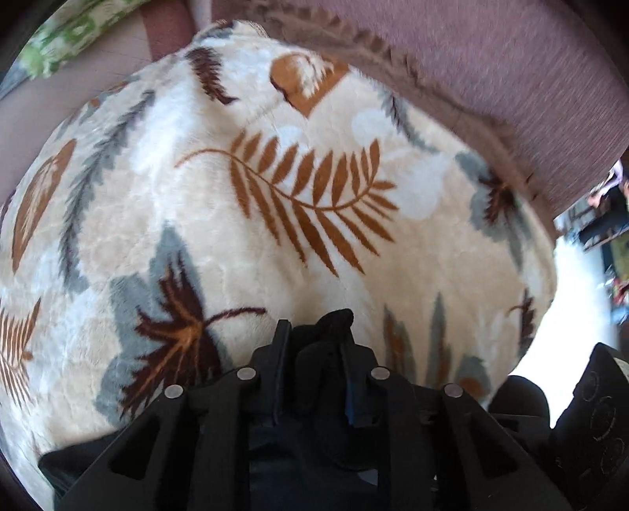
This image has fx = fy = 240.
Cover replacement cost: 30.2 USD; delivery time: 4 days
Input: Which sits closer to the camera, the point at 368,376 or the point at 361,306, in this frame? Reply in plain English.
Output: Should be the point at 368,376.
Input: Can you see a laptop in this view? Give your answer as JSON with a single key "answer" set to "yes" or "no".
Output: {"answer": "no"}
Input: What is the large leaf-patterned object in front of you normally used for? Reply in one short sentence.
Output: It looks like a cushion, which is normally used for resting or leaning on comfortably.
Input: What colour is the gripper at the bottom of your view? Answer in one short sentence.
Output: The gripper is black.
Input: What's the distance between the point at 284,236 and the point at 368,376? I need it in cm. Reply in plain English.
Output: My estimate is 10.0 centimeters.
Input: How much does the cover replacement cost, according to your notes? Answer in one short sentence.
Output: The cover replacement costs 30.2 USD.
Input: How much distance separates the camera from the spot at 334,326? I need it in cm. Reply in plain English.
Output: I'd say 11.4 centimeters.
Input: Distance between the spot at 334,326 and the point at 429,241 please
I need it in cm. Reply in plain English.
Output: About 11.7 centimeters, straight-line.
